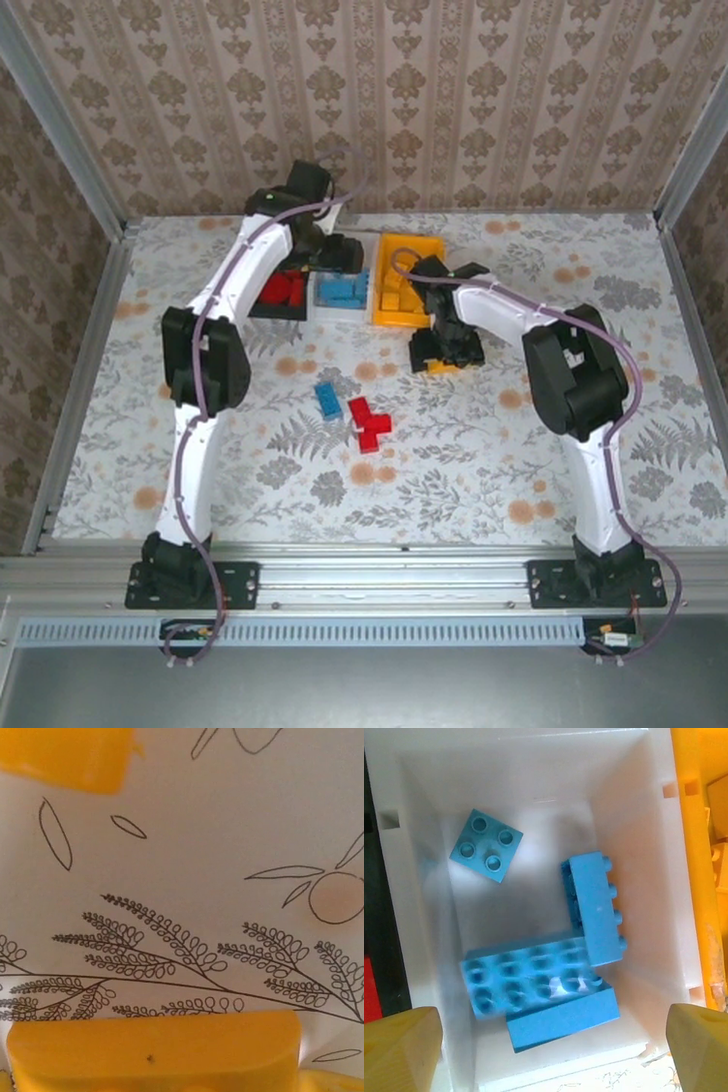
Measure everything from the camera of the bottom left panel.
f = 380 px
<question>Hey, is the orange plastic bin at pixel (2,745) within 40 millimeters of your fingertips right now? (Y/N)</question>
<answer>N.</answer>
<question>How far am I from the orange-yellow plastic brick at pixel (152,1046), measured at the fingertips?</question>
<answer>2.0 centimeters.</answer>
